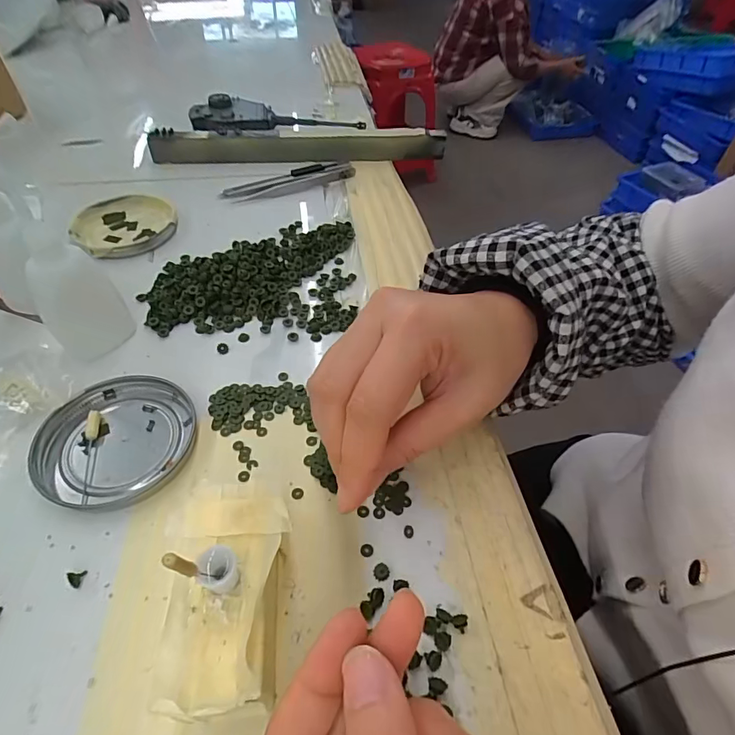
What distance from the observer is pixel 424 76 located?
198.1 cm

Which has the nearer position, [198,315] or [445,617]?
[445,617]

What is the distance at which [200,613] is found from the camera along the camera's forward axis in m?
0.162

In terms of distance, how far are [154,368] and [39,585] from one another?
0.126 meters

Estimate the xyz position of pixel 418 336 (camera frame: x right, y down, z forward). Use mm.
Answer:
(20, -12, 174)

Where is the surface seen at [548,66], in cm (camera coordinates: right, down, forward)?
(90.4, -150.4, 224.1)

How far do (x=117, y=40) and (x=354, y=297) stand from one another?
90.0cm

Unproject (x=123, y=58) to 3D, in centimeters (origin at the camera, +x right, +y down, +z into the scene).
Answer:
(-48.1, -60.7, 88.4)

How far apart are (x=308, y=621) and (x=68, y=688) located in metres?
0.093

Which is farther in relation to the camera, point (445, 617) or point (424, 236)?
point (424, 236)

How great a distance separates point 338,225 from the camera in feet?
1.228

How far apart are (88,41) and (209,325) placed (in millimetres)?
863

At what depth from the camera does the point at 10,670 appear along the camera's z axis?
0.575 ft

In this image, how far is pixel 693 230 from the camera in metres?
0.281

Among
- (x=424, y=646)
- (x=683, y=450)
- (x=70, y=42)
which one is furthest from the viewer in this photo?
(x=70, y=42)

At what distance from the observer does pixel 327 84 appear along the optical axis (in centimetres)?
62.0

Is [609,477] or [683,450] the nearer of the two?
[683,450]

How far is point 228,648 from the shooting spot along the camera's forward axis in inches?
6.12

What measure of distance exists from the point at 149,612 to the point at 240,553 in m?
0.055

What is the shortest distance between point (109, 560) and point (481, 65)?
9.068ft

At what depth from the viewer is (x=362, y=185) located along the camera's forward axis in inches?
16.80

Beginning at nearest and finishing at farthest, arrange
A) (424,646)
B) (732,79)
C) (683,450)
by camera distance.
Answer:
(424,646)
(683,450)
(732,79)

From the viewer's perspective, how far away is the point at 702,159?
1776mm
